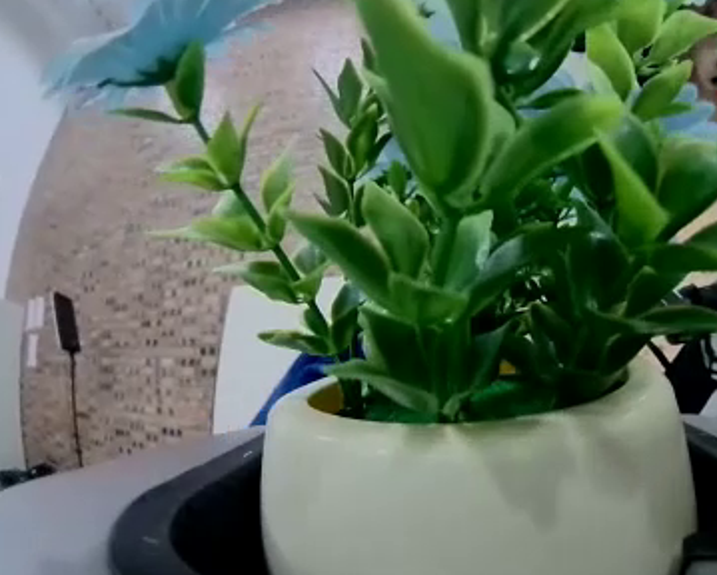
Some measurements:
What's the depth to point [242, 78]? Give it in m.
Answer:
2.5 meters.
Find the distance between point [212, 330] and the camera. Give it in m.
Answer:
1.9 meters.
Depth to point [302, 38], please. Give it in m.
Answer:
2.5 meters.
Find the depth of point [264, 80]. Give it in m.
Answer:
2.4 meters.
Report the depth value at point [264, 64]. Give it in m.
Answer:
2.5 meters.
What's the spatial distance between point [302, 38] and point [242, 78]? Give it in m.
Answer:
0.6 meters.
